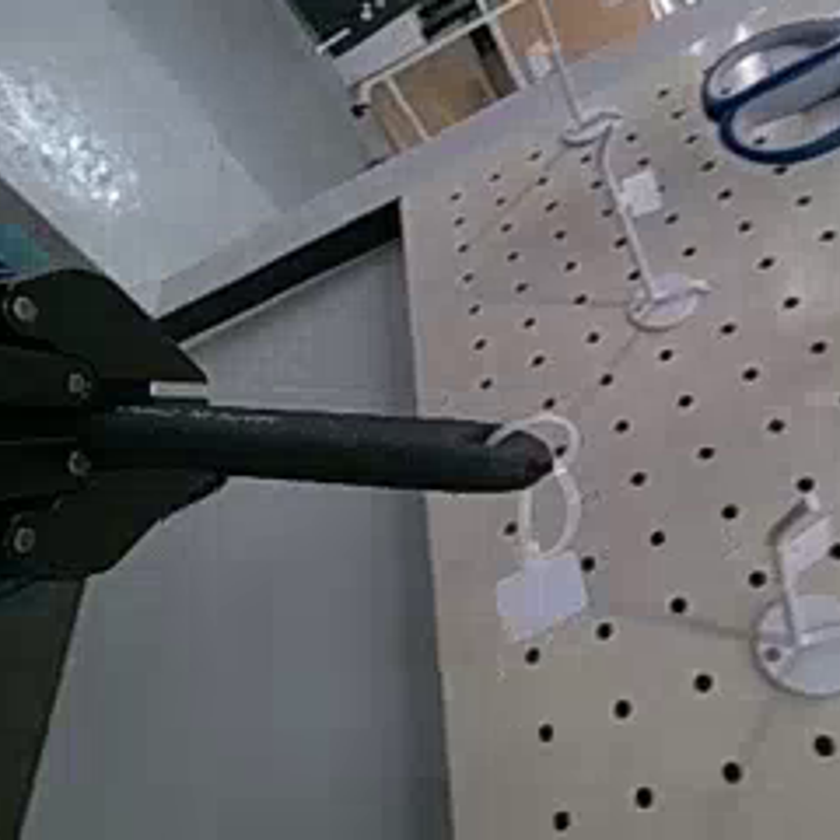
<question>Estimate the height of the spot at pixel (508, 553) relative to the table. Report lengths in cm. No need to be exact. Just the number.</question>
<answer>0</answer>
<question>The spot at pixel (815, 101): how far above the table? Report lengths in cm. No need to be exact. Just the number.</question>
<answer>8</answer>
